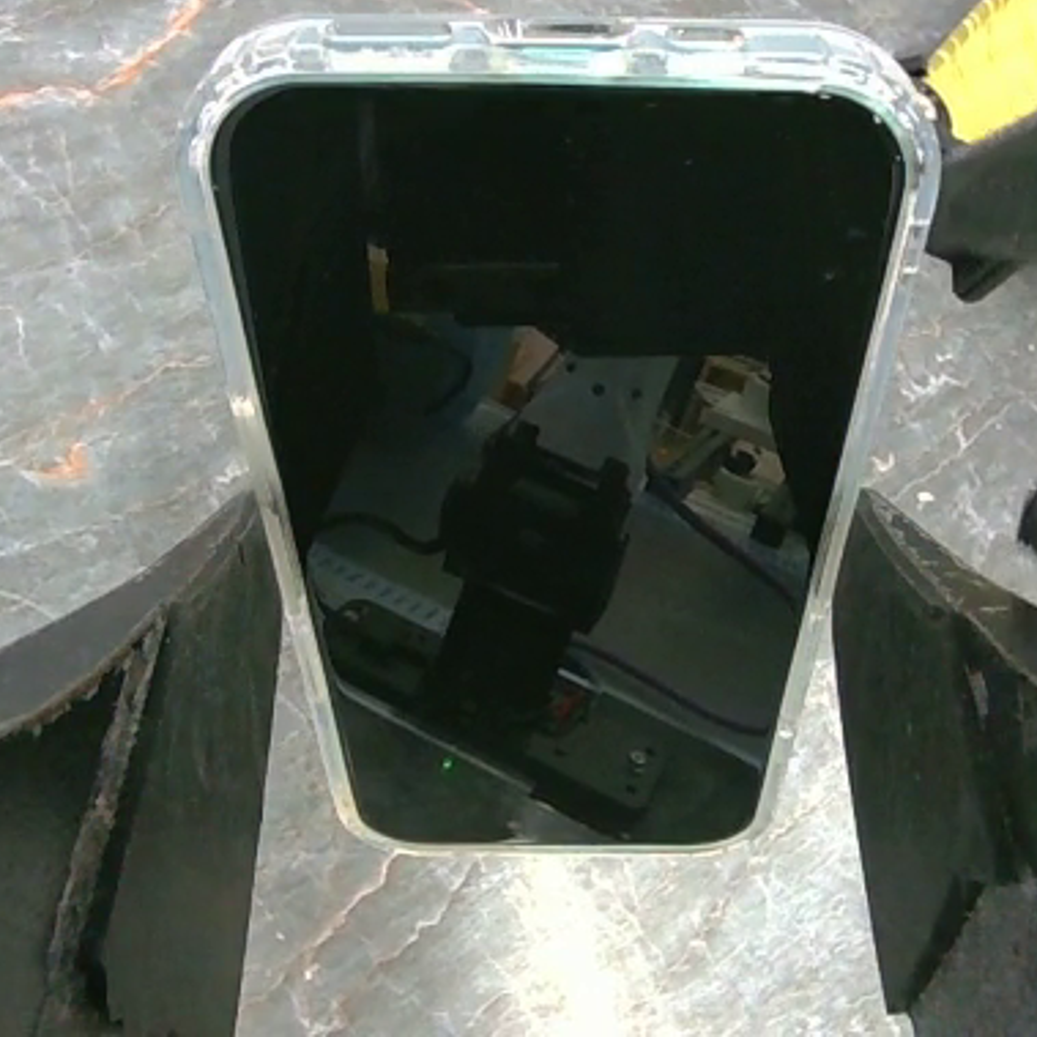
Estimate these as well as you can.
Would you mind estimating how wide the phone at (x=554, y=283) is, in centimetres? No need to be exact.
7

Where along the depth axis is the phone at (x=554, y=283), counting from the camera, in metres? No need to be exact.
0.11

